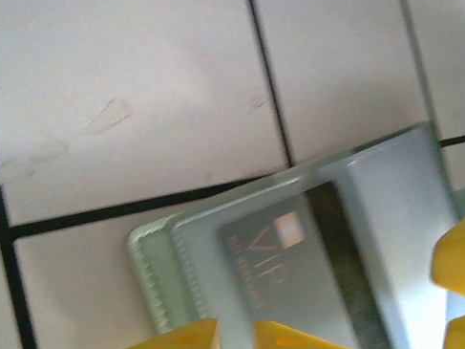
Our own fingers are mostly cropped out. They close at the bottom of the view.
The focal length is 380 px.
1. What advance is still needed to bring the fingertips level with the grey VIP credit card at (293, 279) (cm)? A rough figure will do.
4cm
2. Should the hand be moved left or right to match up with the black card at (338, 242)?
Options: right | left
right
3. Determine the left-right offset of the grey VIP credit card at (293, 279) from the fingertips.
Options: right: 2cm | left: 2cm
right: 2cm
4. how far ahead along the gripper direction is the black card at (338, 242)
Options: 10cm | 2cm | 5cm
5cm
